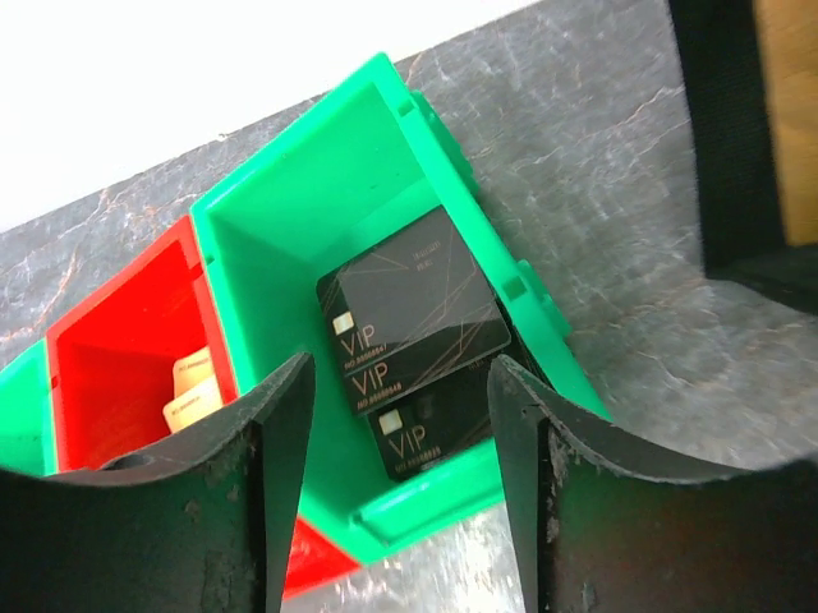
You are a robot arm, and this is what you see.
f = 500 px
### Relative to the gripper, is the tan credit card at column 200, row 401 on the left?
yes

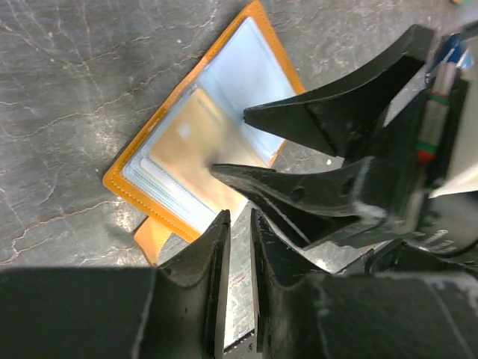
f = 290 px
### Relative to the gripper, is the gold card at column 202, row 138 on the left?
yes

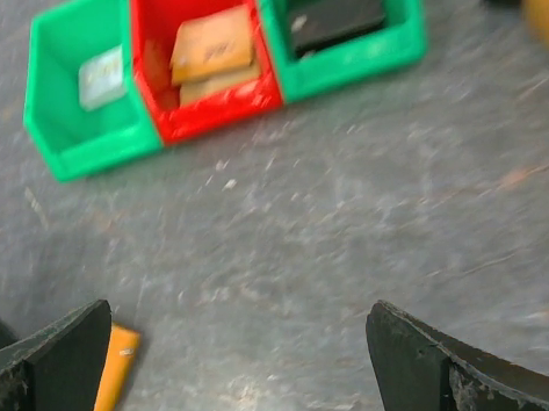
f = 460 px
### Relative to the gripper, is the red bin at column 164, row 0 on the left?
yes

